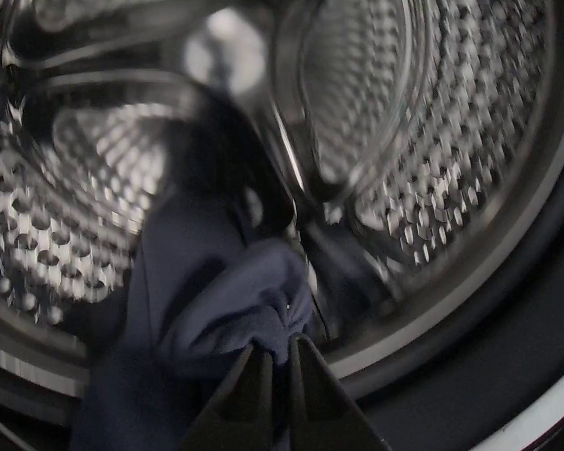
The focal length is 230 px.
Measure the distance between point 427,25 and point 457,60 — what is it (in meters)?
0.062

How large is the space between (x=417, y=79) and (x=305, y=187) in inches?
8.58

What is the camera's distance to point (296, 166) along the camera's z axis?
28.8 centimetres

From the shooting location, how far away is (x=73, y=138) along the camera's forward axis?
0.623ft

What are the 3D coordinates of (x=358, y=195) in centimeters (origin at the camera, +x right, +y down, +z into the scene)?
(11.6, -4.5, 34.2)

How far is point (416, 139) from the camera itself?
0.904 feet

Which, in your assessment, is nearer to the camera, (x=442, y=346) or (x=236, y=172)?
(x=442, y=346)

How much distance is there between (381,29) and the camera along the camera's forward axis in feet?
0.743

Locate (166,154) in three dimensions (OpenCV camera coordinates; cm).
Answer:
(-13.4, -8.1, 24.3)

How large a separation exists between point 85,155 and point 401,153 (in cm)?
40.3

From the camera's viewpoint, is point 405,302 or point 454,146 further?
point 454,146

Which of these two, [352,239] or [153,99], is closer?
[153,99]

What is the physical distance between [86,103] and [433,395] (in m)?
0.369

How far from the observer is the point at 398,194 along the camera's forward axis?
29.1 centimetres

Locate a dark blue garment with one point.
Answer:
(204, 314)

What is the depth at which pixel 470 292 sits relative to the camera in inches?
4.36

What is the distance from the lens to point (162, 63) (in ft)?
0.562

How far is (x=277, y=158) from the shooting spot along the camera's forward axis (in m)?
0.270
